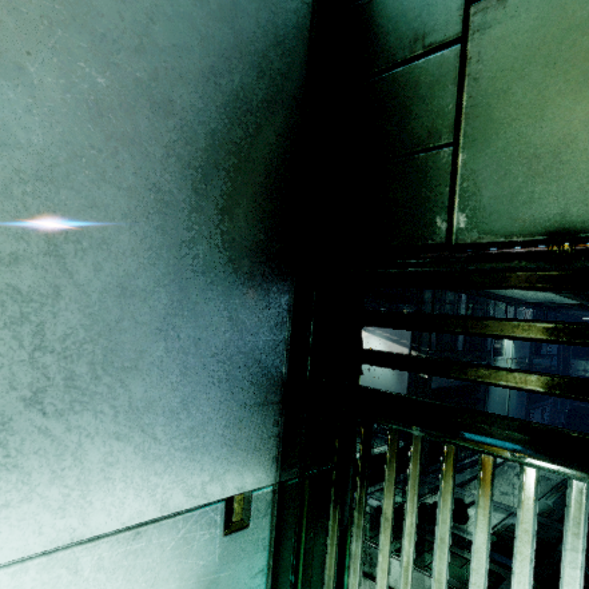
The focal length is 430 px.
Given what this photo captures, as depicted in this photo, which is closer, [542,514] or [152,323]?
[152,323]

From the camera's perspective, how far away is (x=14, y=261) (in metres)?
1.29

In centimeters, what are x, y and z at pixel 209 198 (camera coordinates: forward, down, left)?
(174, -38, 34)

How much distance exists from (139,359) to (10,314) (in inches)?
16.8

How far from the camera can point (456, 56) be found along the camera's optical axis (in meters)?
1.78

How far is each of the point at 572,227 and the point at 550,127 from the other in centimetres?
37

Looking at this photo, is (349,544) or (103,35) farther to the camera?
(349,544)

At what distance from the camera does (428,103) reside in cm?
186

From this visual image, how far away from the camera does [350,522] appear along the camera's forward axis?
261 centimetres

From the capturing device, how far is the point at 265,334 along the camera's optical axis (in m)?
1.96

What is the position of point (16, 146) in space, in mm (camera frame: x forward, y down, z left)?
(1294, -430, 812)

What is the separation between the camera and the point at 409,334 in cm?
1003

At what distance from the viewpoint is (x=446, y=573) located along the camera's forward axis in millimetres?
1680

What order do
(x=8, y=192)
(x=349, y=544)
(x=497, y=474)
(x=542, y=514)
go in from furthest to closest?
(x=497, y=474) → (x=542, y=514) → (x=349, y=544) → (x=8, y=192)

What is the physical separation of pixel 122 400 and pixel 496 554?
7.06 m

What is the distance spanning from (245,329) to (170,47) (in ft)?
3.66

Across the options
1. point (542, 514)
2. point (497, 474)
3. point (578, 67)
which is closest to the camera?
point (578, 67)

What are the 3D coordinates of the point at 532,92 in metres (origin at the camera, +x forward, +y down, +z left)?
(1.55, -0.72, -0.86)

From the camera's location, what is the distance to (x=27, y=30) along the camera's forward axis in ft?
4.30

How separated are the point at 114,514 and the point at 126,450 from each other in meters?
0.22

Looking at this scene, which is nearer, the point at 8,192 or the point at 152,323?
the point at 8,192

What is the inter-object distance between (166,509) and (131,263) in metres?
0.95

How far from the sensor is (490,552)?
637 cm
